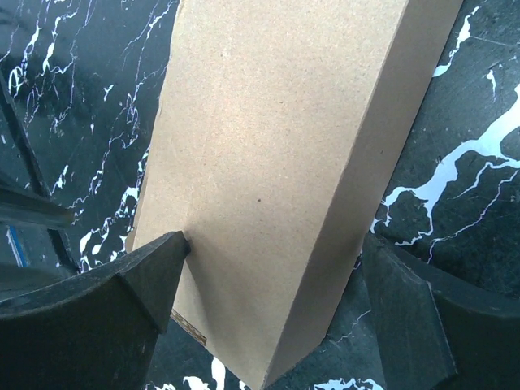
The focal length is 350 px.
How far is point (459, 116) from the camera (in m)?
0.137
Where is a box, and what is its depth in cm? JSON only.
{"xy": [297, 79], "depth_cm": 11.8}
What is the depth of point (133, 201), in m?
0.257
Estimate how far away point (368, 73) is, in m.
0.106
